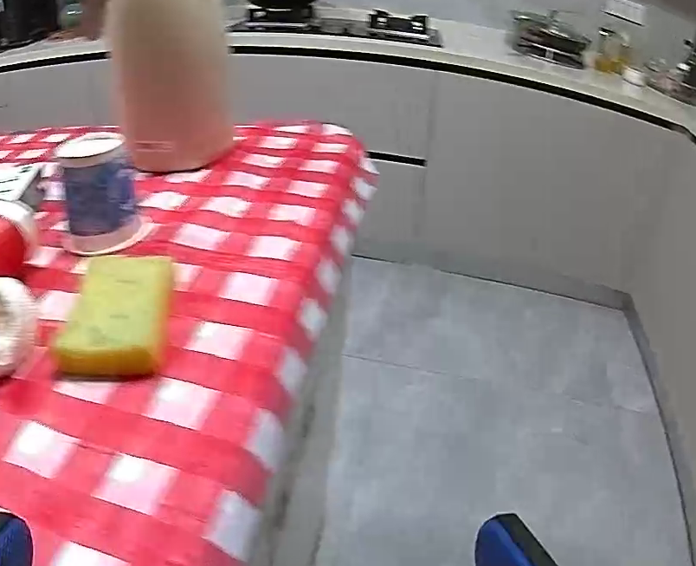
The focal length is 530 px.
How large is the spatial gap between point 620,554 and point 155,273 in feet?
4.316

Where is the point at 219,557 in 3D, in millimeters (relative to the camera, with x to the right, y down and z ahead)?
(-55, 123, 212)

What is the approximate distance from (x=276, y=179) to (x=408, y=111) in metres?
1.258

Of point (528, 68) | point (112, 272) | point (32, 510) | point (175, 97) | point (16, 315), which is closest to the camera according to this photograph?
point (32, 510)

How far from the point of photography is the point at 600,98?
1528 millimetres

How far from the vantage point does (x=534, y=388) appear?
154.6 cm

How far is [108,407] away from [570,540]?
1241 mm

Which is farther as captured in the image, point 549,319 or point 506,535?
point 549,319

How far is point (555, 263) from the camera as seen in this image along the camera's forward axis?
1880 mm

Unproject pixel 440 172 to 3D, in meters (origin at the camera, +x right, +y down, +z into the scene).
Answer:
(0.317, -0.374, 1.766)

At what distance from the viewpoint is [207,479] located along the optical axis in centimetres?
23.9

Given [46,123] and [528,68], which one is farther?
[46,123]

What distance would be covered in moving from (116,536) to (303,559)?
0.654 m

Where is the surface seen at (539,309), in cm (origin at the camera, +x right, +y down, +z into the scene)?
(70.8, 7.6, 187.3)

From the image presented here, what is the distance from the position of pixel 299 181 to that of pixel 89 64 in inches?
63.24

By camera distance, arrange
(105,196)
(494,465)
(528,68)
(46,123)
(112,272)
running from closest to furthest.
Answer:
(112,272) < (105,196) < (494,465) < (528,68) < (46,123)

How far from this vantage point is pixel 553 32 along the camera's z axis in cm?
169.6

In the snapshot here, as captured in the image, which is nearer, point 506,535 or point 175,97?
point 506,535

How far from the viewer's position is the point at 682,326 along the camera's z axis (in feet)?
4.688

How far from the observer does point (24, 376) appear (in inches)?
11.00

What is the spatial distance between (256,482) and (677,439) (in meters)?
1.553

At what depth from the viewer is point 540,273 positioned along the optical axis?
191.4cm

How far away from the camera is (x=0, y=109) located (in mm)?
1797
